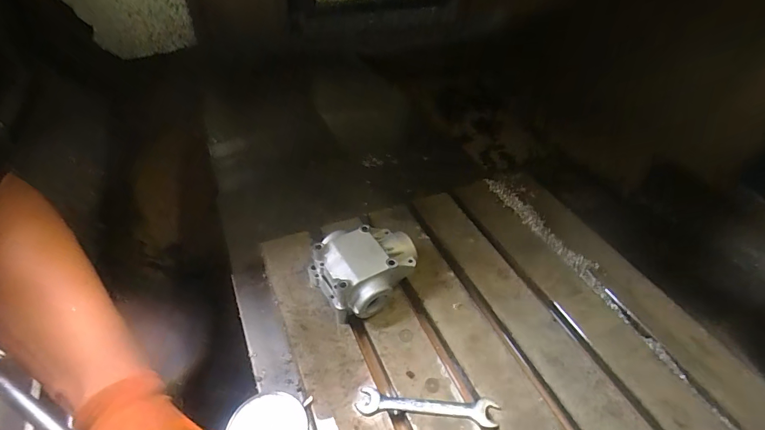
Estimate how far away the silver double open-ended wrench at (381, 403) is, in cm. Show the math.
Edge pixels: (356, 394), (500, 409)
Actual size across the line of sight ≈ 18.7 cm
Apparent size = √((500 − 356)² + (409 − 394)²) = 145 px
Focal length ≈ 390 px
Depth = focal length × actual size / apparent size = 390 × 18.7 / 145 = 50.3 cm
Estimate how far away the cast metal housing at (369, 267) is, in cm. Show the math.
Edge pixels: (307, 269), (414, 269)
Actual size across the line of sight ≈ 16.8 cm
Apparent size = 414 − 307 = 107 px
Depth = focal length × actual size / apparent size = 390 × 16.8 / 107 = 61.2 cm
